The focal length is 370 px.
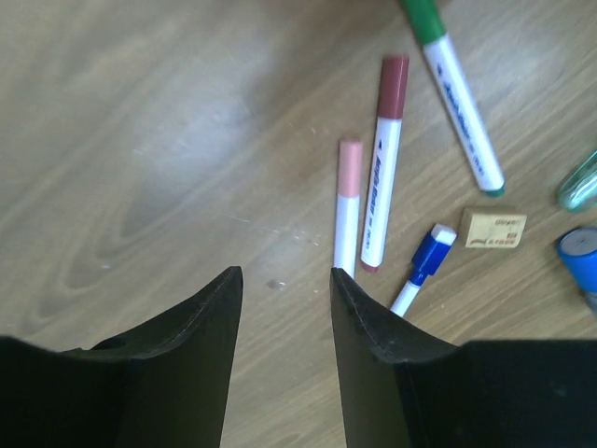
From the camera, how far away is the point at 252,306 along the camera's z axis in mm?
250

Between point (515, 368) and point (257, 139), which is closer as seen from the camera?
point (515, 368)

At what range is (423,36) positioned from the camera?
17.5 centimetres

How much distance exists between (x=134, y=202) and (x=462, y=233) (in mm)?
198

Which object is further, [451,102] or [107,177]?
[107,177]

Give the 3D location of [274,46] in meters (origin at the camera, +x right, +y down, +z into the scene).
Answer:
(-0.013, -0.091, 0.181)

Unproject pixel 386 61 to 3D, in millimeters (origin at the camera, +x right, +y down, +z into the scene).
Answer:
(43, -83, 181)

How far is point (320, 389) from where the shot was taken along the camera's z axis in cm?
28.5

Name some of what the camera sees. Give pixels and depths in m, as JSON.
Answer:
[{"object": "pink-capped marker", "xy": [347, 205], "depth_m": 0.210}]

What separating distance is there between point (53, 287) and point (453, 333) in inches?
10.98

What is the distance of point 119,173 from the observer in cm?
20.8

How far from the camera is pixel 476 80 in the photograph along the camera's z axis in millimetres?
189

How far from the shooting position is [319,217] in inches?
8.73

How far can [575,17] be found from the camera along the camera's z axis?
178 mm

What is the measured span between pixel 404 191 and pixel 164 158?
13.9 cm

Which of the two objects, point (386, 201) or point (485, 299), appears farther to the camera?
point (485, 299)

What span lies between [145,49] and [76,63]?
0.036 m

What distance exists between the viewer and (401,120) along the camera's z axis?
0.191 metres
